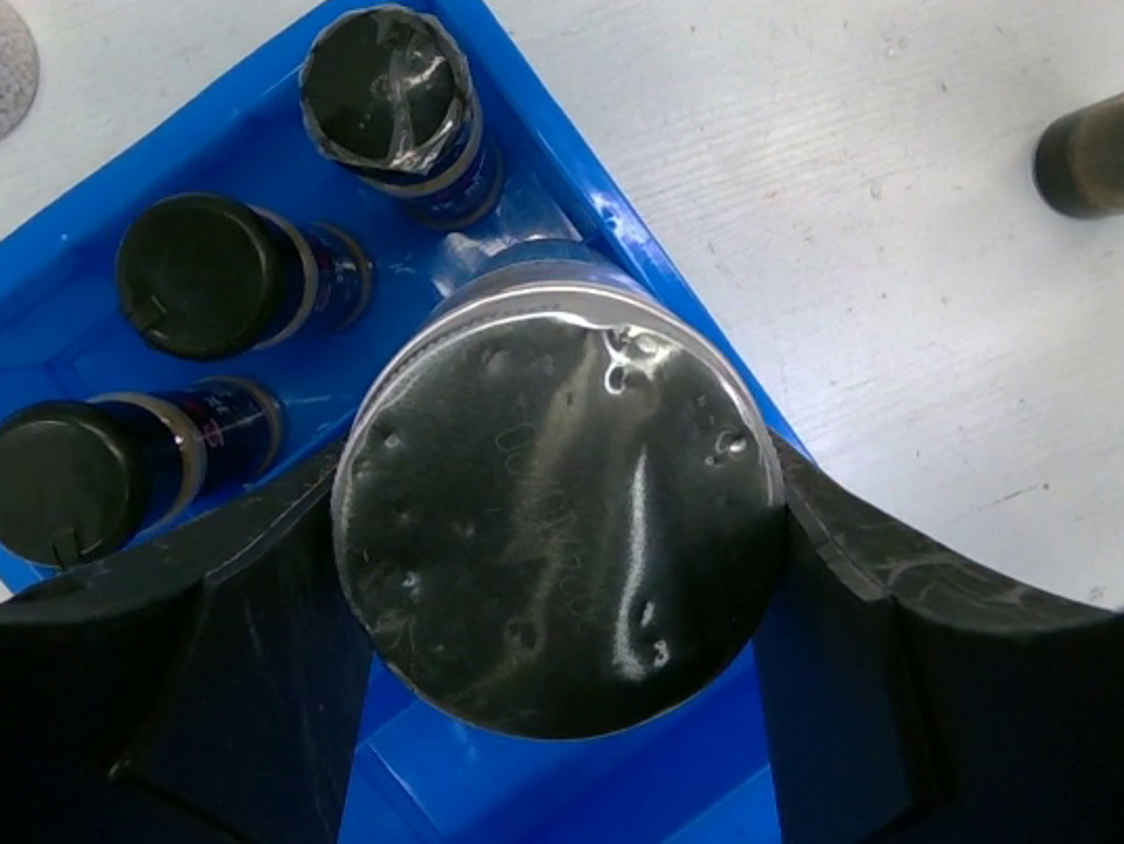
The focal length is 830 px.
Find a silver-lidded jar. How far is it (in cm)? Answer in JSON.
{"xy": [559, 497], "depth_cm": 10.1}
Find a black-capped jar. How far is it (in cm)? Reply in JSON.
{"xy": [220, 279], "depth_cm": 19.6}
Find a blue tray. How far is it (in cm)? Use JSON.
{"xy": [34, 329], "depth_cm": 24.1}
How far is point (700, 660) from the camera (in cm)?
10.4
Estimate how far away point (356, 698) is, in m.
0.12
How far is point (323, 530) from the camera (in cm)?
10.6
